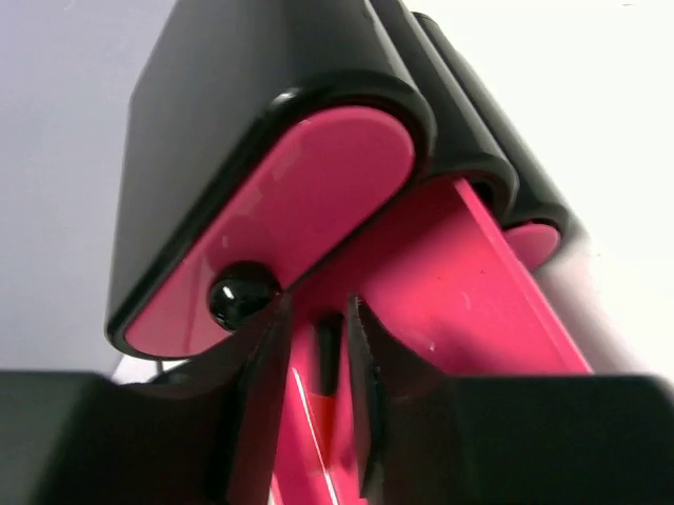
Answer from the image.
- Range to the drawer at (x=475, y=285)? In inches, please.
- About 7.0 in
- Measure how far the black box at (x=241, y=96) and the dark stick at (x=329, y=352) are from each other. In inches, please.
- About 5.9 in
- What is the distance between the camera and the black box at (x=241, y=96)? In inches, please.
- About 5.3 in
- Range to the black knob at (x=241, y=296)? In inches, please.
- About 6.4 in
